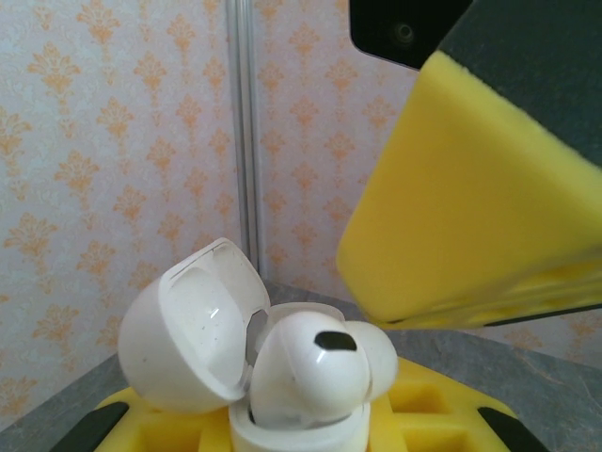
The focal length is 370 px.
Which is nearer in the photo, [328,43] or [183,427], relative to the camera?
[183,427]

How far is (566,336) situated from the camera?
596mm

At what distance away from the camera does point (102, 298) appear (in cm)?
54.1

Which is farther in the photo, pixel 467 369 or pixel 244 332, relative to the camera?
pixel 467 369

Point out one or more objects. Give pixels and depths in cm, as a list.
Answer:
- white stemmed plastic earbud [310,377]: 4.7 cm

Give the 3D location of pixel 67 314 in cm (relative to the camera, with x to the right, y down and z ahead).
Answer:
(-30.9, 11.9, 49.5)

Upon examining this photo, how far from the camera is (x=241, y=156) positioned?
758 millimetres

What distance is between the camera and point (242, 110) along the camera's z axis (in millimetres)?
723

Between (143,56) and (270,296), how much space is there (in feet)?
1.52

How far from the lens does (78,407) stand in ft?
1.56

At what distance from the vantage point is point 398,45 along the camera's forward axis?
0.421 ft

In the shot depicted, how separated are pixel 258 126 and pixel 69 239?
15.99 inches

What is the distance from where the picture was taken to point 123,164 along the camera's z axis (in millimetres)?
537

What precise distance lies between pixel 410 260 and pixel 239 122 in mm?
722

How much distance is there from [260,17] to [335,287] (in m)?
0.54

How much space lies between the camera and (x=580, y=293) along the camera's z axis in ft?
0.21

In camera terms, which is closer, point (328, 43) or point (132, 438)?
point (132, 438)

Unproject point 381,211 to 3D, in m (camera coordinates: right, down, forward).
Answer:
(0.013, -0.002, 0.056)
